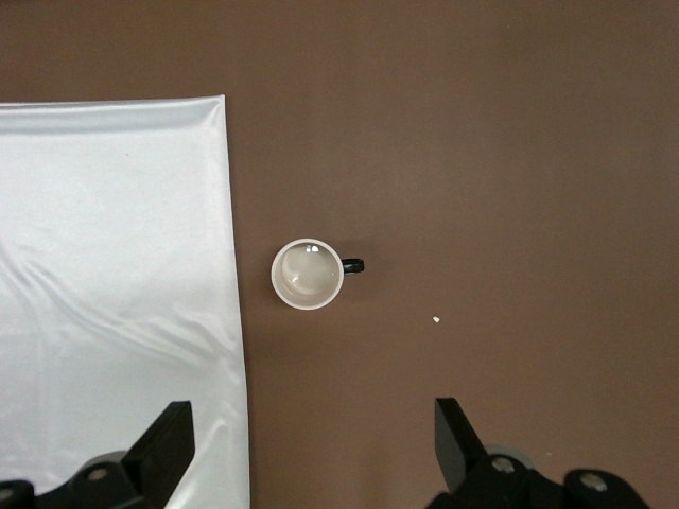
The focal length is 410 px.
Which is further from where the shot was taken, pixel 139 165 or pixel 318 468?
pixel 318 468

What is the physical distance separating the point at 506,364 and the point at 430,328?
13.9 centimetres

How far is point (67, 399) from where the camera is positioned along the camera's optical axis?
2.055 ft

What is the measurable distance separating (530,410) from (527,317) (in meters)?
0.155

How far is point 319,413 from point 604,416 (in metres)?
0.465

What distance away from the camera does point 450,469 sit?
0.130m

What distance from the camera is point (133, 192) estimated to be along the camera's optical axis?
608mm

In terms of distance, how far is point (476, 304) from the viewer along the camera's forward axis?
2.110ft

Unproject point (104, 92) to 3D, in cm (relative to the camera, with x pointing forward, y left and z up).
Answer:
(59.5, 34.8, 23.9)

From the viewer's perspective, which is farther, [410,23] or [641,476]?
[641,476]

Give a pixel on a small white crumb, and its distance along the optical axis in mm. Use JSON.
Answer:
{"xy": [436, 318], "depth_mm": 642}

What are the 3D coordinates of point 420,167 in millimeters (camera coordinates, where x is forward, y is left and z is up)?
(623, -119, 135)

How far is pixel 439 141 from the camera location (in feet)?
2.037

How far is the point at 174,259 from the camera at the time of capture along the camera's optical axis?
2.027ft

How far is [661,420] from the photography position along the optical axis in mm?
671

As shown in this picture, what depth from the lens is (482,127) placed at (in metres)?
0.622

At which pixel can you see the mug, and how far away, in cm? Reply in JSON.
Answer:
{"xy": [310, 273], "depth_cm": 62.7}

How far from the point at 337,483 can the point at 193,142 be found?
577 mm
